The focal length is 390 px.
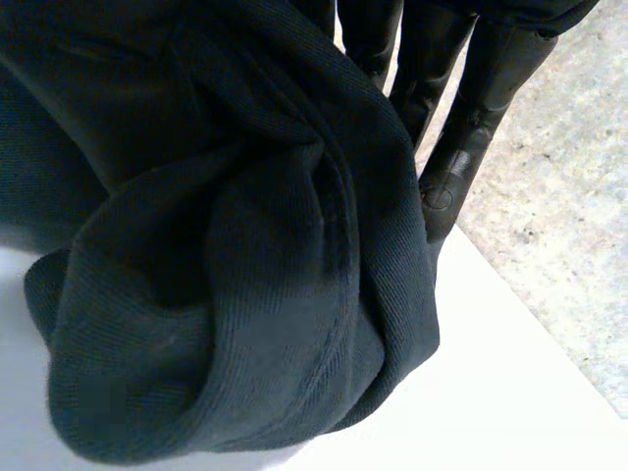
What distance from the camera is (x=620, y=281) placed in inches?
21.00

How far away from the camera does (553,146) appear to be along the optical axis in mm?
572

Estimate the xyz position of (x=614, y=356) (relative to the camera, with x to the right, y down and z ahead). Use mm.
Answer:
(428, 175, 538)

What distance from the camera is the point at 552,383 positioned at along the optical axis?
0.40 metres

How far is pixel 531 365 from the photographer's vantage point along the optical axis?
0.38 m

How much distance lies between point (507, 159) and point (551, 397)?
37.4 centimetres

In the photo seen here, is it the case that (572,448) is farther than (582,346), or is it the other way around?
(582,346)

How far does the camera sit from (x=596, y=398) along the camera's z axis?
0.51 m

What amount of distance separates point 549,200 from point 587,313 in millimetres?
172

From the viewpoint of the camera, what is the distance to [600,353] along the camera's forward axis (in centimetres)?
54.7

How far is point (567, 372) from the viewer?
1.621 feet

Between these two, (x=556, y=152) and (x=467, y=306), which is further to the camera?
(x=556, y=152)

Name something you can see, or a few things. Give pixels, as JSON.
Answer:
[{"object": "garment", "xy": [217, 246]}]

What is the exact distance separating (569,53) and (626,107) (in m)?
0.11

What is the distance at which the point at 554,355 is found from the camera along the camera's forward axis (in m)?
0.50

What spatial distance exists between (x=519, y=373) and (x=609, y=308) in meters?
0.31

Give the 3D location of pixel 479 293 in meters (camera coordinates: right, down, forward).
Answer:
(0.187, 0.068, 0.426)
